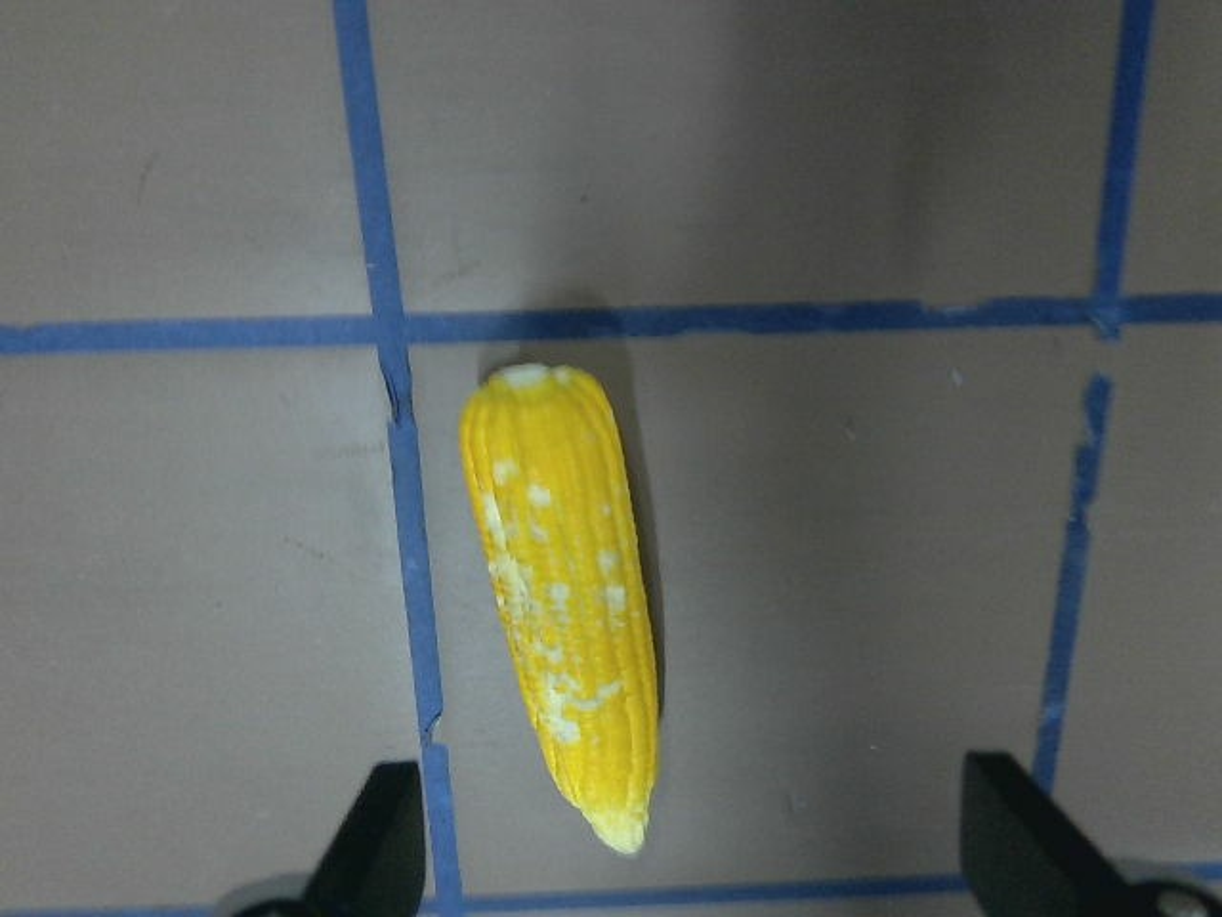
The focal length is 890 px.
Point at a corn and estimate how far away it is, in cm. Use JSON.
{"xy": [541, 438], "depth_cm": 27.5}
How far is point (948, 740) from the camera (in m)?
0.359
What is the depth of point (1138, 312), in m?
0.300
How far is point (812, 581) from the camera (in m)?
0.332
